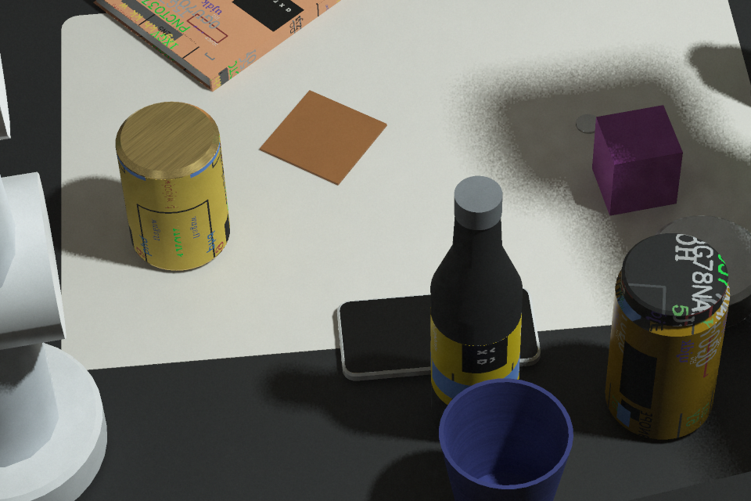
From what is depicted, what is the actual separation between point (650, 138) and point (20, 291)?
516 mm

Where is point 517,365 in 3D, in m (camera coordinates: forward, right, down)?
(1.498, 0.095, 0.077)

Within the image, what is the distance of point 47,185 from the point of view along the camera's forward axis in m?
1.699

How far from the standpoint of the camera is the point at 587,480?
1518 millimetres

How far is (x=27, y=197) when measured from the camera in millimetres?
1363

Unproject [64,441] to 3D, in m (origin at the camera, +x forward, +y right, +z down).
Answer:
(1.505, -0.210, 0.129)

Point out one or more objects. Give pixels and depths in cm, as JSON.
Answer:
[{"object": "block", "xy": [637, 160], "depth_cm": 162.4}, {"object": "coin", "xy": [586, 124], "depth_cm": 172.2}]

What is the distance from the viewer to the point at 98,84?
176.4 cm

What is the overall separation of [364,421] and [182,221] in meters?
0.196

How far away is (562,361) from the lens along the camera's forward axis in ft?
5.190

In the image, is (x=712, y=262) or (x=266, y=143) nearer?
(x=712, y=262)

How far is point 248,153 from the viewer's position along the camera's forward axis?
5.623 ft

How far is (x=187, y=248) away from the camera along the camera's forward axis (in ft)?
5.311

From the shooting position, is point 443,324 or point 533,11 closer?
point 443,324

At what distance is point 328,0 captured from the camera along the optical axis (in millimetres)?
1804

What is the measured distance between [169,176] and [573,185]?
1.049 feet

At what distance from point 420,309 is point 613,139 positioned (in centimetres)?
19.2

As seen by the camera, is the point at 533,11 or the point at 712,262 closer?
the point at 712,262
